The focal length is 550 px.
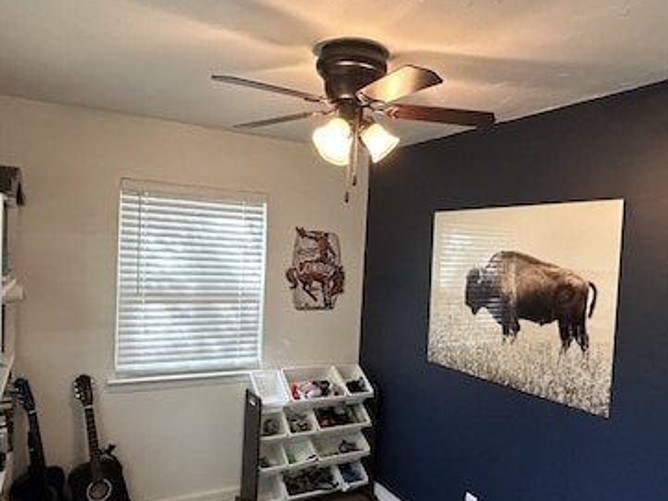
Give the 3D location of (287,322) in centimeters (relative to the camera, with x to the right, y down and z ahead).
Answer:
(-30, 49, 367)

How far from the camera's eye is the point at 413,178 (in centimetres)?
350

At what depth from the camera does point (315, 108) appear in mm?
2713

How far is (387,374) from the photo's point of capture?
363cm

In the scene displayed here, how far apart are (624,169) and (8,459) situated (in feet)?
10.1

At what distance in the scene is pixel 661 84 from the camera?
208 cm

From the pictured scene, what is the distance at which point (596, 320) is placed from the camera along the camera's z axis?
2.25m

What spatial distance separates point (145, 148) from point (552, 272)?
2.30 m

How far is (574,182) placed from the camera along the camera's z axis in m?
2.43

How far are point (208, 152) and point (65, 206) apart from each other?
83 cm

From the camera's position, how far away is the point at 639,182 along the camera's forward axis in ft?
7.03

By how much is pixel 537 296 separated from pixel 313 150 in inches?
71.4

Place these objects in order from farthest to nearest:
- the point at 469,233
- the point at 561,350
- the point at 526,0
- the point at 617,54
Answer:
1. the point at 469,233
2. the point at 561,350
3. the point at 617,54
4. the point at 526,0

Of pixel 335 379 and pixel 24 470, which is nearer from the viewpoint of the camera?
pixel 24 470

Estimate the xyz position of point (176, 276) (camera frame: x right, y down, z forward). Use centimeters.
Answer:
(-93, 16, 335)

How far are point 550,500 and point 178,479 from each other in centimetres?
219

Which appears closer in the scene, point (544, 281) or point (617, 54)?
point (617, 54)

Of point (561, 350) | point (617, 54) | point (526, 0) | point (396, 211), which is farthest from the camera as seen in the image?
point (396, 211)

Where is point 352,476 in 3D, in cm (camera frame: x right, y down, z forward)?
(13, 154, 365)

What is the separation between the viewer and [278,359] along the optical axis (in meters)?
3.66

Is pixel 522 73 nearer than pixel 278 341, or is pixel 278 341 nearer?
pixel 522 73

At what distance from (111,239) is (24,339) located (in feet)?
2.24

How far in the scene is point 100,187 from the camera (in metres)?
3.15
